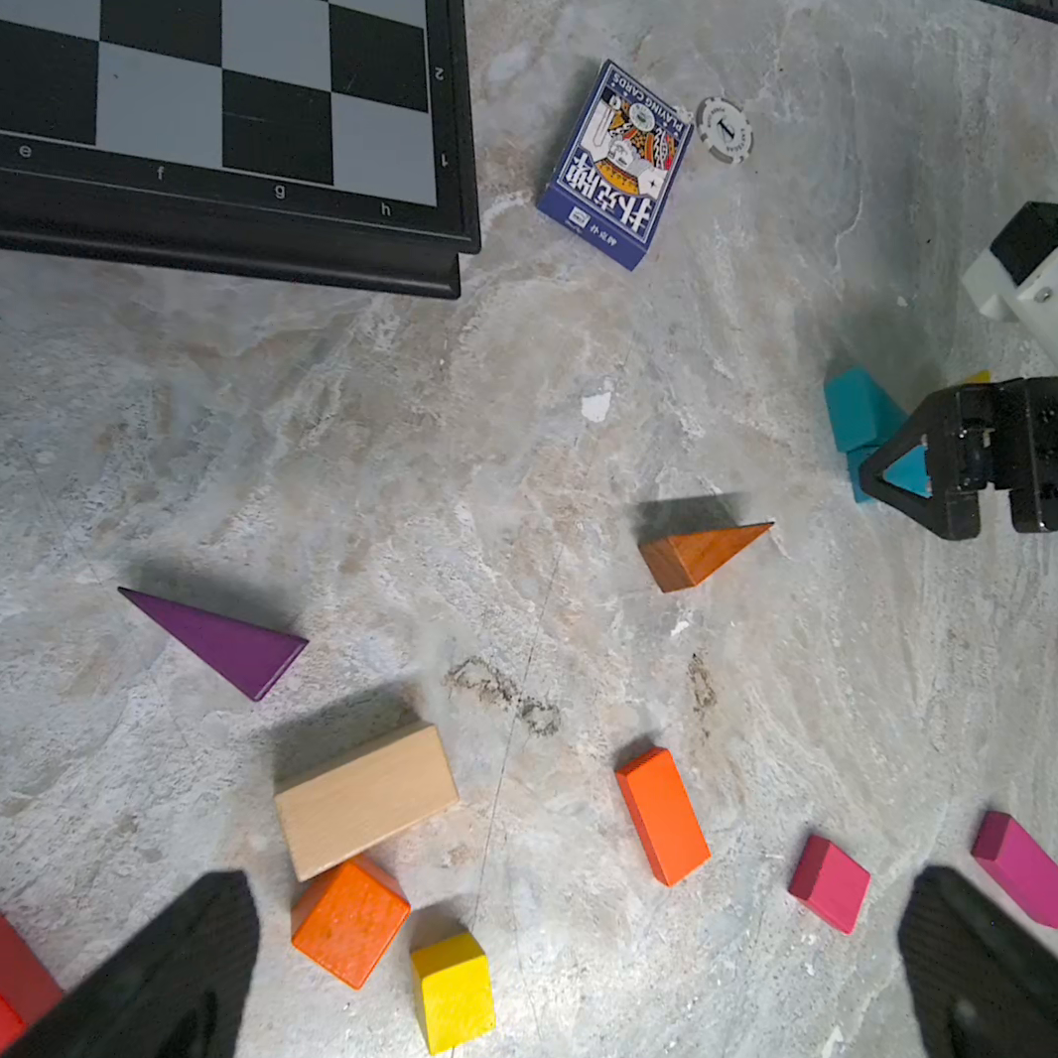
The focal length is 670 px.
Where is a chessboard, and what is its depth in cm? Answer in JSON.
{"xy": [185, 88], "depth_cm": 24.6}
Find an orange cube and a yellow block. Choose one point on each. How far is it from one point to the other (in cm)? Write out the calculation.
Orange cube: pixel (350, 911), depth ≈ 22.9 cm
Yellow block: pixel (450, 965), depth ≈ 24.4 cm
Gap in the image plane ≈ 4.1 cm
Depth gap = 24.4 - 22.9 = 1.5 cm
Distance = √(gap in the image plane² + depth gap²) = √(4.1² + 1.5²) = 4.4 cm
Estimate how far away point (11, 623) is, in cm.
23.0
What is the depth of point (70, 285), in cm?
25.5
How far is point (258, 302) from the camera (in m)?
0.281
